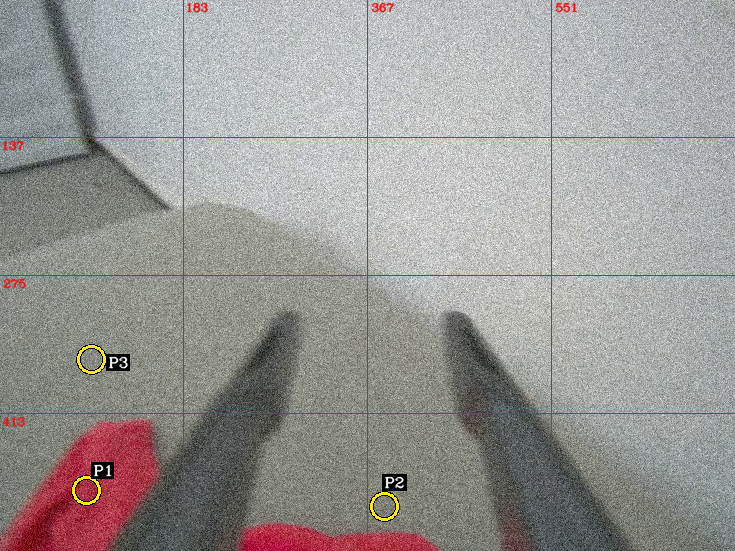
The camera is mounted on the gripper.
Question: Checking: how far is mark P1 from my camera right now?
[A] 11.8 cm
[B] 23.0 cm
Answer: B

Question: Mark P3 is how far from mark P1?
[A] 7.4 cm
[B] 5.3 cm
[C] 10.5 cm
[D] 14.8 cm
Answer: D

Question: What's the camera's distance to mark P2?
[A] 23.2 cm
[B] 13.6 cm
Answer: A

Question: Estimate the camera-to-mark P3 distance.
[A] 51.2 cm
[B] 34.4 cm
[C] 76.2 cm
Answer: B

